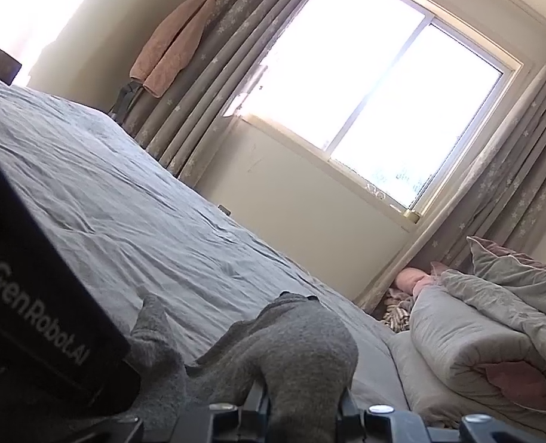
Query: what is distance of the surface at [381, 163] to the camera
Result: ~106 inches.
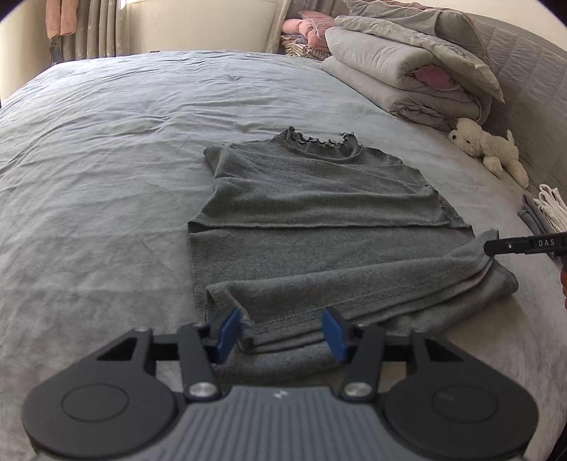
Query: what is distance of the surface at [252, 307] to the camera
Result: ~7 inches.
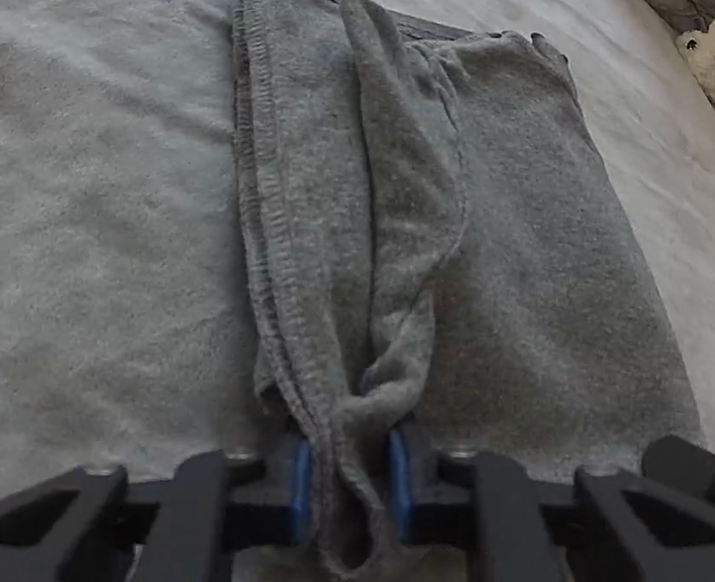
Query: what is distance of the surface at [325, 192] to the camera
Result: ~7 inches.
